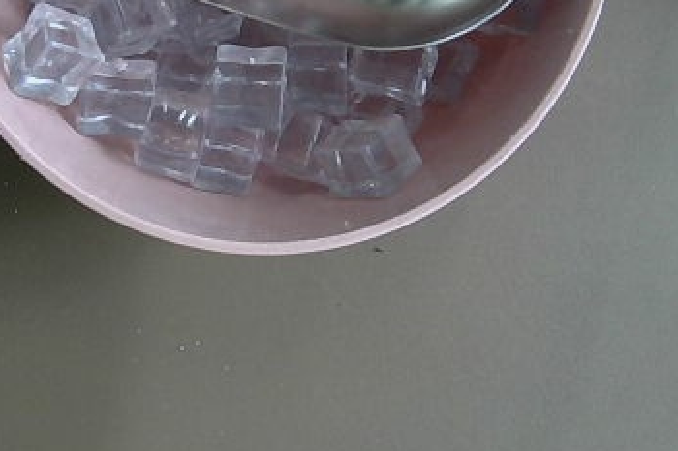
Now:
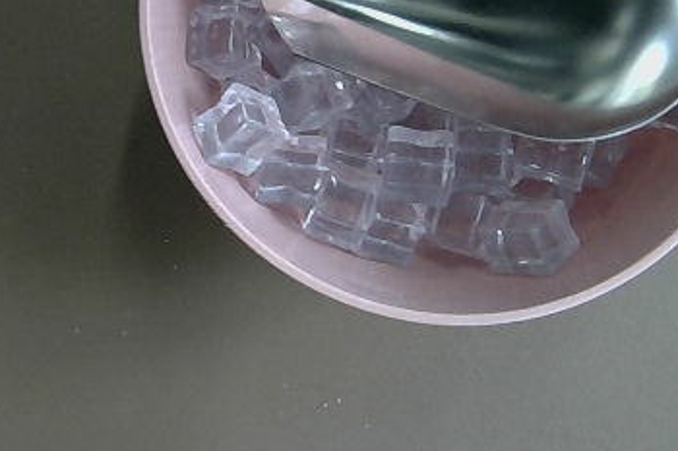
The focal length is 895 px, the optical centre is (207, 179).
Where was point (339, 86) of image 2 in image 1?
[163, 4]
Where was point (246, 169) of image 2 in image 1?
[65, 98]
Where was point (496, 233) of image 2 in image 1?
[335, 154]
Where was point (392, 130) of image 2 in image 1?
[221, 49]
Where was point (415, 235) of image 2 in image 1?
[252, 161]
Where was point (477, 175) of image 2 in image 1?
[314, 93]
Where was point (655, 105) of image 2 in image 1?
[486, 3]
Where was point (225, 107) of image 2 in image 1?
[32, 30]
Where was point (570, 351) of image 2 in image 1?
[435, 278]
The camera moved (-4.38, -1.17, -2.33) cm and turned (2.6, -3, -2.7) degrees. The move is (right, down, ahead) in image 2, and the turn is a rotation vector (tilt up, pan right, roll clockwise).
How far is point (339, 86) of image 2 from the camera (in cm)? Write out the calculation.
Match in image 1: (163, 4)
Lens distortion: small
With the camera's turn undone = (163, 4) rotated by (-2.6, 3, 2.7) degrees = (217, 45)
Shift in x = 217 - 339 = -122 px
Pixels from centre = 217 - 207 = 10 px
Depth = (focal length * move right - pixels from centre * move ahead) / shift = (895 * (-4.38) - 10 * (-2.33)) / (-122) = (-3920.1 - (-23.3)) / (-122) = -3896.8 / (-122) = 31.9 cm
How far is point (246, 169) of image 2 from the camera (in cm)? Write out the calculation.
Match in image 1: (65, 98)
Lens distortion: small
With the camera's turn undone = (65, 98) rotated by (-2.6, 3, 2.7) degrees = (116, 134)
Shift in x = 116 - 246 = -130 px
Pixels from centre = 116 - 207 = -91 px
Depth = (focal length * move right - pixels from centre * move ahead) / shift = (895 * (-4.38) - (-91) * (-2.33)) / (-130) = (-3920.1 - 212.03) / (-130) = -4132.13 / (-130) = 31.8 cm
